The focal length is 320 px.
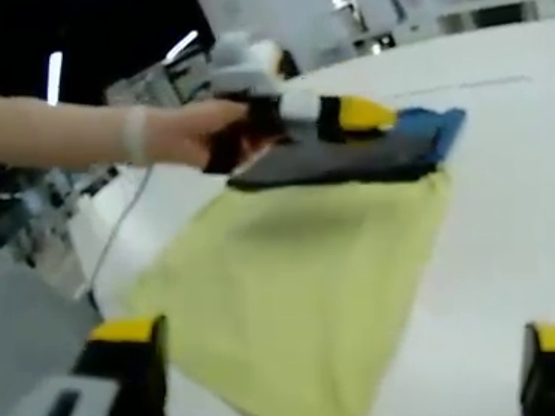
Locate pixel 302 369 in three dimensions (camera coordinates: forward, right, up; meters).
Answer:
(0.177, 0.011, -0.101)

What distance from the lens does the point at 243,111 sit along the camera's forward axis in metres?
0.277

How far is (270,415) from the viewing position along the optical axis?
160 millimetres

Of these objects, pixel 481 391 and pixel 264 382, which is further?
pixel 264 382

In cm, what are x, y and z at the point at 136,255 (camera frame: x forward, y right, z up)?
(48.5, -23.8, -8.3)

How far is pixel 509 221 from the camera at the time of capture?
0.181m

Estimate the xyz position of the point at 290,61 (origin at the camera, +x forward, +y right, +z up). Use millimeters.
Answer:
(2708, 81, 1361)

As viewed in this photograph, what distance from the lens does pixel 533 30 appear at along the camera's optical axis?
0.535m

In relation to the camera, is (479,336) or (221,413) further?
(221,413)

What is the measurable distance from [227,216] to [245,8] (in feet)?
9.940

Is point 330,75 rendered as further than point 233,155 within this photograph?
Yes

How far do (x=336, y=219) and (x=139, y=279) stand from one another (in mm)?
286

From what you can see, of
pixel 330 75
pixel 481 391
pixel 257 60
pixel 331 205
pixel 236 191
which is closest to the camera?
pixel 481 391

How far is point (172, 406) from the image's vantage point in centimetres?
19.7

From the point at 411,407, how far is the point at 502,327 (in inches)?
2.61

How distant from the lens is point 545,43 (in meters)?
0.422

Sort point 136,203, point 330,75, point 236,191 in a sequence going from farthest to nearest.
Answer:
point 330,75
point 136,203
point 236,191

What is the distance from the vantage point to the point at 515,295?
138mm

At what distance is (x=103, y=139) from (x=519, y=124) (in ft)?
1.465

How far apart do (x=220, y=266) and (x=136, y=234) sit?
0.326m

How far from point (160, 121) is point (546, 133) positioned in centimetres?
39.2

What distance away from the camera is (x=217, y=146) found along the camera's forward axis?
0.963ft

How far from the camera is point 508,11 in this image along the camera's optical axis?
2024 millimetres
